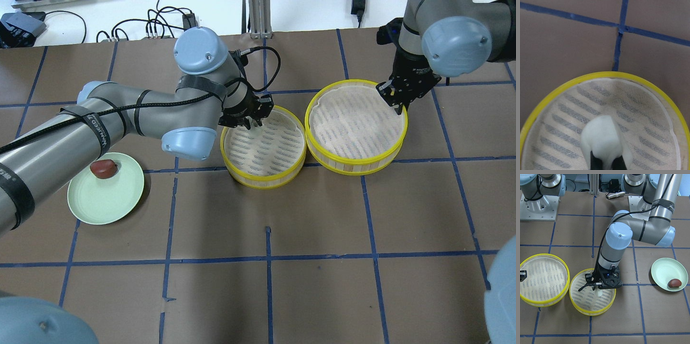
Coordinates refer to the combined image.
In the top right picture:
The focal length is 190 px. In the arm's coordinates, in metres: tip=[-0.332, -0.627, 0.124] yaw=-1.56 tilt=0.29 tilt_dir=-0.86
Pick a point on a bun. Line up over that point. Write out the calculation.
Bun: pixel (602, 137)
Spot straight below the gripper: (604, 163)
Offset right in the image: about 0.006 m
Offset up in the image: about 0.018 m
Image right, in the arm's axes = (cos(yaw), sin(yaw)) = (cos(-1.56), sin(-1.56)) = (0.011, -1.000)
Image up, in the arm's axes = (-sin(yaw), cos(yaw)) = (1.000, 0.011)
Move = offset right * image right + offset up * image up = 0.006 * (0.011, -1.000) + 0.018 * (1.000, 0.011) = (0.018, -0.006) m
Goal = tip + move = (-0.332, -0.627) + (0.018, -0.006) = (-0.314, -0.633) m
Distance to move = sqrt(0.018^2 + (-0.006)^2) = 0.019 m
Lined up already (within 0.02 m)? 0.019 < 0.02, so yes
